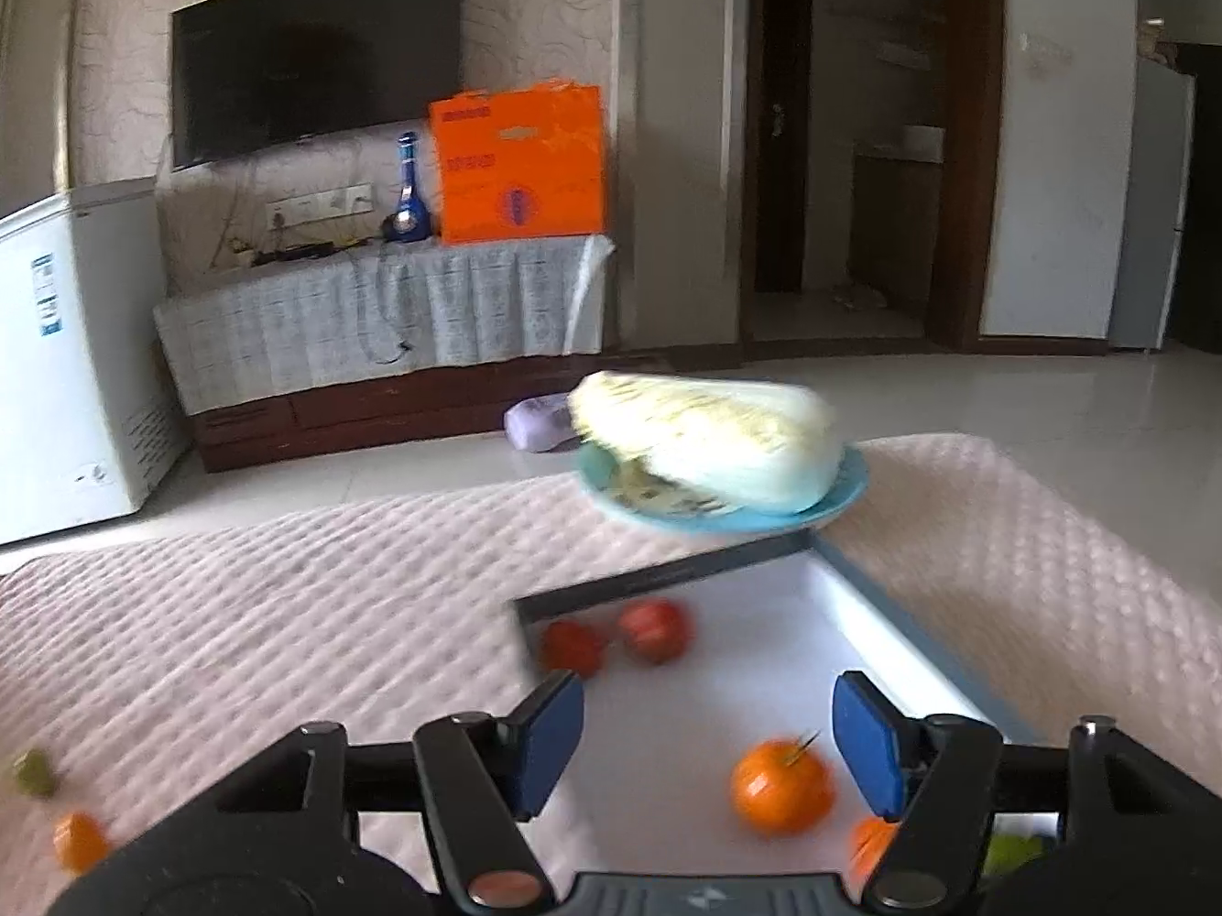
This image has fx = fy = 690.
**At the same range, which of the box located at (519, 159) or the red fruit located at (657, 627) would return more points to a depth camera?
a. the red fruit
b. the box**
b

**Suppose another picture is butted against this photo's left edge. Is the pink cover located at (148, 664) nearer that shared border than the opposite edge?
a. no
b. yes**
b

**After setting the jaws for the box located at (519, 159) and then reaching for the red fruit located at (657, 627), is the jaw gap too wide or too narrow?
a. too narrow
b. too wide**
b

